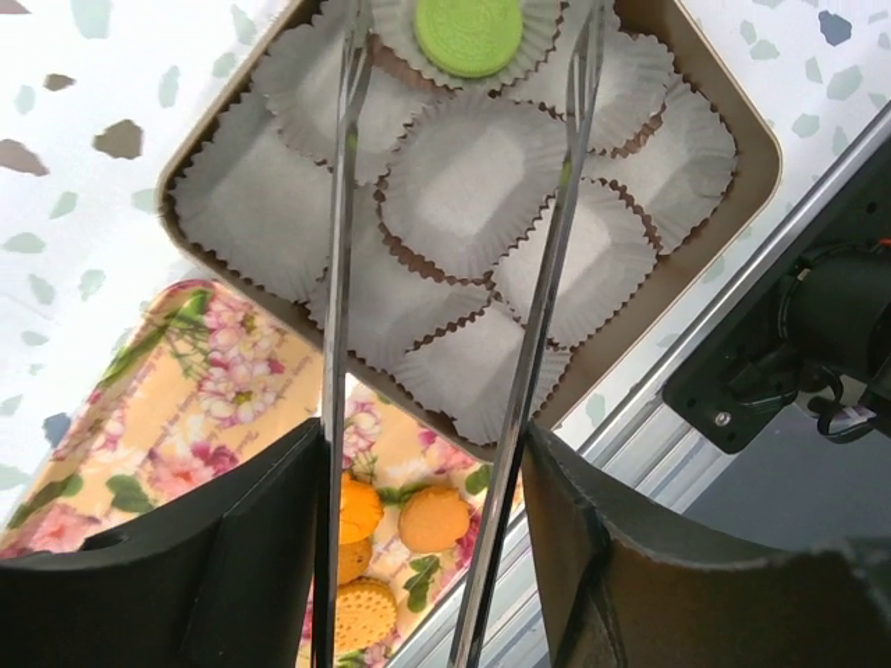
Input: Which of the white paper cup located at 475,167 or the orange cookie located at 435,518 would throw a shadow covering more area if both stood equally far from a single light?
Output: the white paper cup
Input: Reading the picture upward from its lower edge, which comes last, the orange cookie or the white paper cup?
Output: the white paper cup
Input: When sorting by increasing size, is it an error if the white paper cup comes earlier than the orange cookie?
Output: yes
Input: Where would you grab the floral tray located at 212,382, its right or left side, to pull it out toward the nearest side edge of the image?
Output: left
